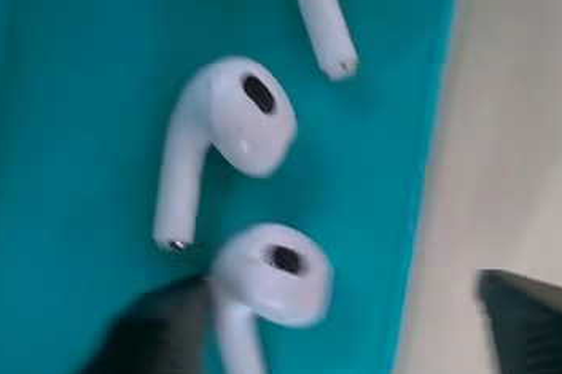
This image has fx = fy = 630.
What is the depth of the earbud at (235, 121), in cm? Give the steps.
True size ≈ 2.6 cm
Opposite edges: (157, 191), (278, 83)
Apparent size = √((278 − 157)² + (191 − 83)²) = 162 px
Distance = focal length × true size ÷ apparent size = 630 × 2.6 ÷ 162 = 10.1 cm
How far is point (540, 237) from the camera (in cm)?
13.1
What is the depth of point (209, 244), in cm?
11.1
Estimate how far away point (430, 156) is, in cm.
12.4
